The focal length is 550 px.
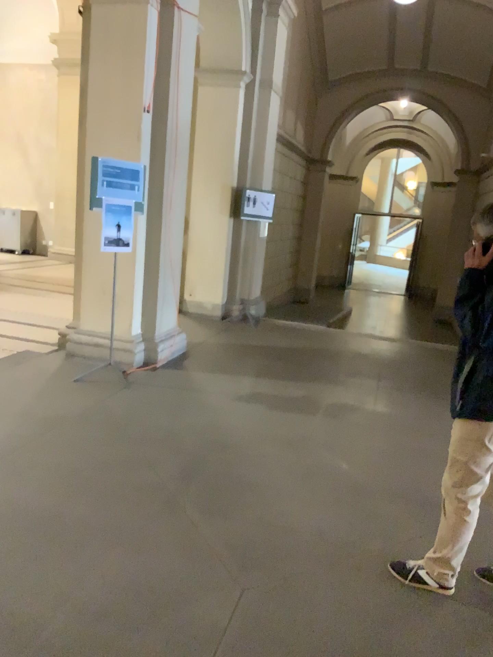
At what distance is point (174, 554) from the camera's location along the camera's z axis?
2467 millimetres

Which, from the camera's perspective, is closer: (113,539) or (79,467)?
(113,539)

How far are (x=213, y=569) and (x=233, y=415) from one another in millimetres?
1835

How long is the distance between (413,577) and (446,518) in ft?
1.22

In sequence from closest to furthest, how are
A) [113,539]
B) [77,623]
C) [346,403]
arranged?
[77,623] → [113,539] → [346,403]

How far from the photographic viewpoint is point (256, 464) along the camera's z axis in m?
3.42

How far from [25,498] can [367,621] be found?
5.72ft

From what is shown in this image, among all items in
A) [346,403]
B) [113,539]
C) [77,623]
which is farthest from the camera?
[346,403]

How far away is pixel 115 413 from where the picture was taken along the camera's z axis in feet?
13.1

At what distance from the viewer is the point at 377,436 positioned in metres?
4.03

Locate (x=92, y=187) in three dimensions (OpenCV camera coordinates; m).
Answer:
(-1.21, -1.09, 4.31)

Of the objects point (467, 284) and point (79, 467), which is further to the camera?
point (79, 467)

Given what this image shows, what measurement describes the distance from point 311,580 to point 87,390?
8.52 ft

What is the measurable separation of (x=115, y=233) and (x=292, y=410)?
2018 mm

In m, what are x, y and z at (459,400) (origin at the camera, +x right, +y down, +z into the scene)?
(0.84, 0.29, 2.19)

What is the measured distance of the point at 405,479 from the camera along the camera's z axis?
11.2 feet

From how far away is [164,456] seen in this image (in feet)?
11.1

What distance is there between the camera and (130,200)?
4520 mm

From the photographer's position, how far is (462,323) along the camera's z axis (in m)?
2.12

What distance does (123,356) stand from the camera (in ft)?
16.3

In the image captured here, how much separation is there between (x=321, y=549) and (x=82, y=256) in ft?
10.2

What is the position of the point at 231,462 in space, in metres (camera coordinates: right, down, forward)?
(-0.10, 0.84, 3.42)

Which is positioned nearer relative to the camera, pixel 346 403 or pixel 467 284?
pixel 467 284
